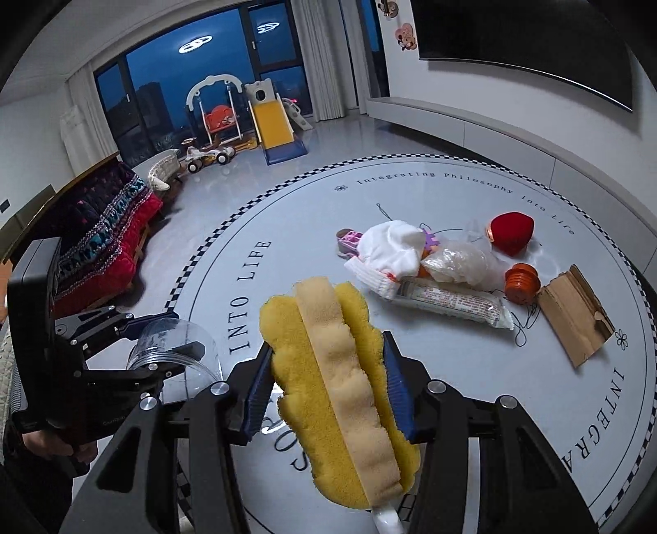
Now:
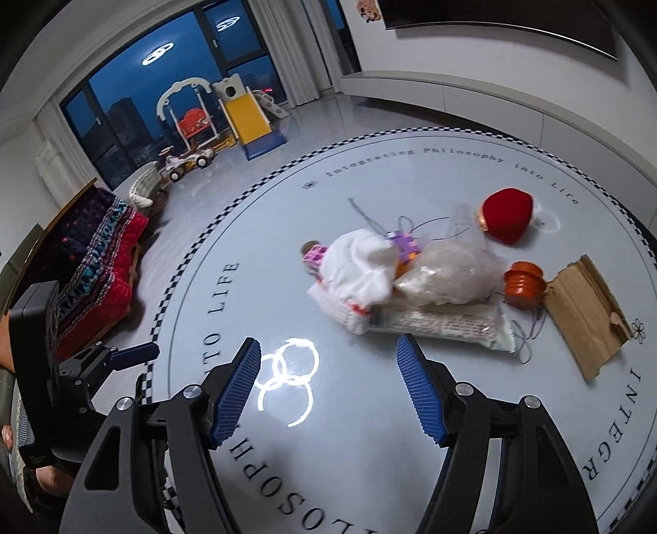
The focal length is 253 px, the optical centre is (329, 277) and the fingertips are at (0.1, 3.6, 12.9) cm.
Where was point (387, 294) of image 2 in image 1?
[415, 268]
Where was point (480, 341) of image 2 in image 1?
[485, 318]
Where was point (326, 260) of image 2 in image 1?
[362, 241]
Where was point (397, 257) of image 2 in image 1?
[424, 244]
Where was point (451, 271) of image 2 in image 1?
[467, 255]
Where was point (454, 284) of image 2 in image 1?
[469, 265]
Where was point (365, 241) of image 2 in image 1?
[400, 227]
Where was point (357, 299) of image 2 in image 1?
[391, 269]
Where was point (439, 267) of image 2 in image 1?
[458, 251]
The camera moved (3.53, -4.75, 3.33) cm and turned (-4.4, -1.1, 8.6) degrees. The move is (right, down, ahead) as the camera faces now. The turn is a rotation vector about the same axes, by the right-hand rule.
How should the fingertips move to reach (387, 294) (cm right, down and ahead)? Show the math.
Same point in image 1: (415, 268)
Lens distortion: small
Corrected for the turn = (415, 268) rotated by (4.4, 1.1, -8.6) degrees = (417, 235)
Disparity in y = 235 − 294 = -59 px
Pixels from centre = 235 − 277 = -42 px
Depth = (focal length × move down − pixels from centre × move ahead) / disparity = (253 × (-4.75) − (-42) × 3.33) / (-59) = (-1201.75 − (-139.86)) / (-59) = -1061.89 / (-59) = 18.0 cm
Right of the camera = (x − centre x) × depth / focal length = (387 − 329) × 18.0 / 253 = 4.1 cm
Down from the camera = (y − centre y) × depth / focal length = (294 − 277) × 18.0 / 253 = 1.2 cm
Offset = (right, down, depth) − fingertips = (4.1, 1.2, 18.0) − (0.1, 3.6, 12.9) = (4.0, -2.4, 5.1) cm
Between the fingers? no
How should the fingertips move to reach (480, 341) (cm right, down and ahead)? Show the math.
Same point in image 1: (485, 318)
Lens distortion: too large to triangulate
Estimated depth ≈ 16.0 cm
Right of the camera ≈ 11.3 cm
Down from the camera ≈ 4.8 cm
Offset = (right, down, depth) − fingertips = (11.3, 4.8, 16.0) − (0.1, 3.6, 12.9) = (11.2, 1.2, 3.1) cm
Between the fingers? no
